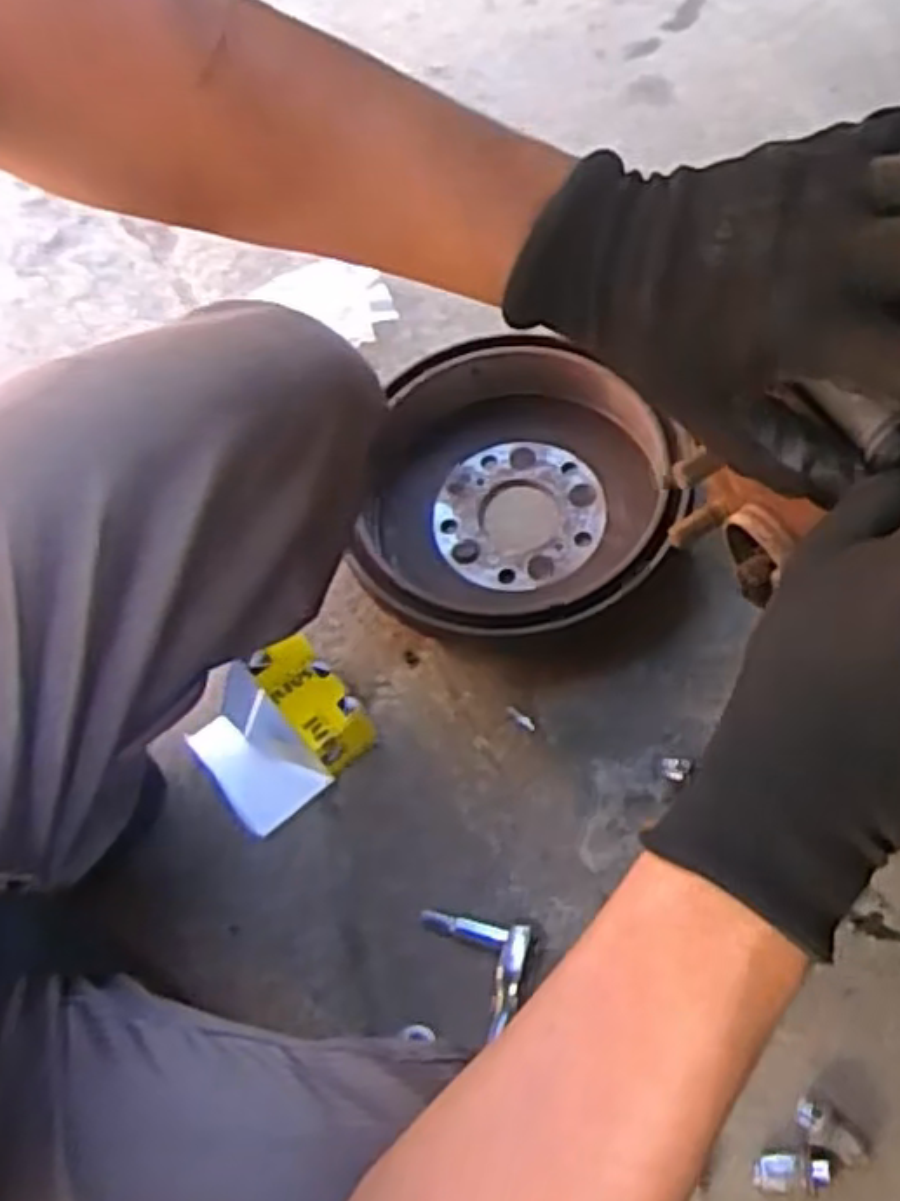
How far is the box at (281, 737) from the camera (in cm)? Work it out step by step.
Opposite edges: (213, 783), (341, 677)
True size ≈ 11.9 cm
Apparent size = sqrt((341 - 213)^2 + (783 - 677)^2) = 166 px
Focal length ≈ 1100 px
Depth = focal length * true size / apparent size = 1100 * 11.9 / 166 = 78.9 cm
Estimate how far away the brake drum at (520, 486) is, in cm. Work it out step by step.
Opposite edges: (365, 501), (692, 501)
True size ≈ 25.6 cm
Apparent size = 692 - 365 = 327 px
Depth = focal length * true size / apparent size = 1100 * 25.6 / 327 = 86.1 cm
